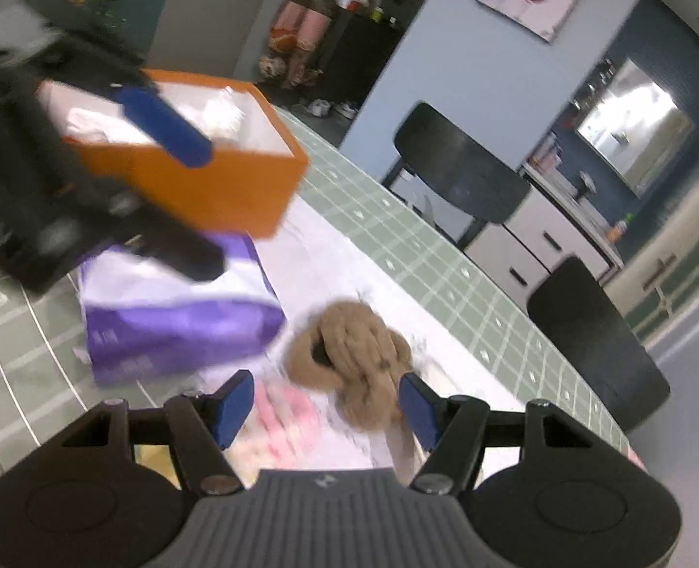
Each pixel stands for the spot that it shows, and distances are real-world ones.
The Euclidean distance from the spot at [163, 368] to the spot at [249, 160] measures 7.8 in.
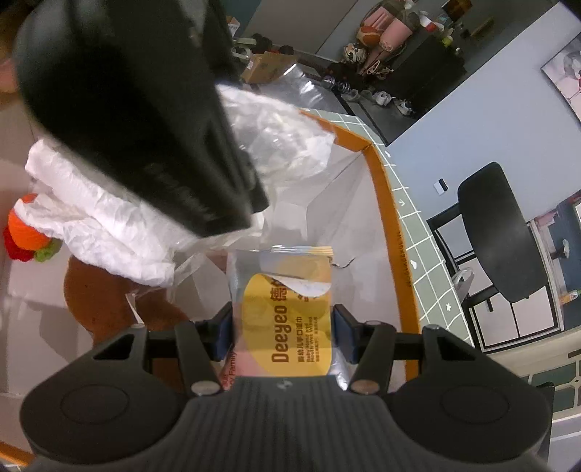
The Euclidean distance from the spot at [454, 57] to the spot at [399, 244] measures 128.0 in.
